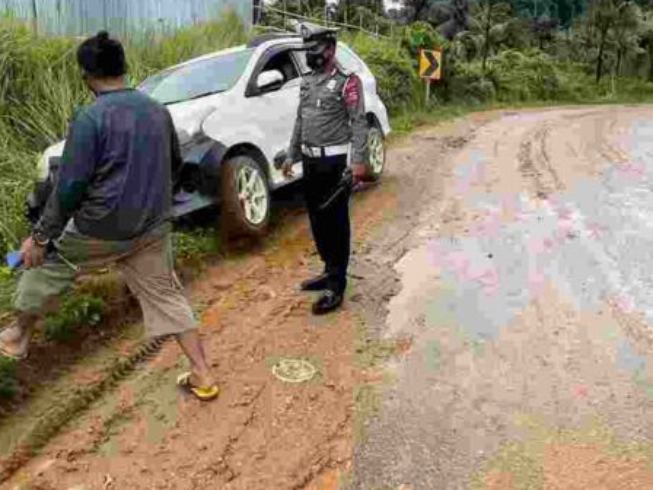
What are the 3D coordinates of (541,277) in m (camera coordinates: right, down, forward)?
(1.63, 0.25, 5.50)

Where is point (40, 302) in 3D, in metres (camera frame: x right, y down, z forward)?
(-1.40, 0.28, 3.74)

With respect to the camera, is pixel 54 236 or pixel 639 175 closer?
pixel 54 236

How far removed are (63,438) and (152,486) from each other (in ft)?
2.14

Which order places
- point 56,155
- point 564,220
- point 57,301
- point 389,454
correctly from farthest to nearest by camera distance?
point 564,220
point 56,155
point 57,301
point 389,454

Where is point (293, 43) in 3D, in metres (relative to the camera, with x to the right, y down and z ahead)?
(-0.34, -2.10, 7.67)

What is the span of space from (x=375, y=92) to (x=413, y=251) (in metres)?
3.35

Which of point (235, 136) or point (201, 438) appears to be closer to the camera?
point (201, 438)

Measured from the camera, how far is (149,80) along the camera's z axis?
24.8 ft

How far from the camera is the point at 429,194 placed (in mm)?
8635

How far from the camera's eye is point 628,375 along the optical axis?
12.7 ft

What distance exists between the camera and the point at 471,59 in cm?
3529

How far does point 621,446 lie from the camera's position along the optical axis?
3.22 metres

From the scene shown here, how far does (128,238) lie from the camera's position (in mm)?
3556

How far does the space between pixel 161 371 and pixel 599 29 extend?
148 ft

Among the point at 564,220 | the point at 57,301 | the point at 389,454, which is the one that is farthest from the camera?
the point at 564,220

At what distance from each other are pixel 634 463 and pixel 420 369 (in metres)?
1.27

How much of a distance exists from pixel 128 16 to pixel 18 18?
2.43 m

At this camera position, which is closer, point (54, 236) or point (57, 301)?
point (54, 236)

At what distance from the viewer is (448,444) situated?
3.30 meters

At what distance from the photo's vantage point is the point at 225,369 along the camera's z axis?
4.17 m

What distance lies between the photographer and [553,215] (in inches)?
293

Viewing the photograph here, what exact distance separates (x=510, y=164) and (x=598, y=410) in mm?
7919
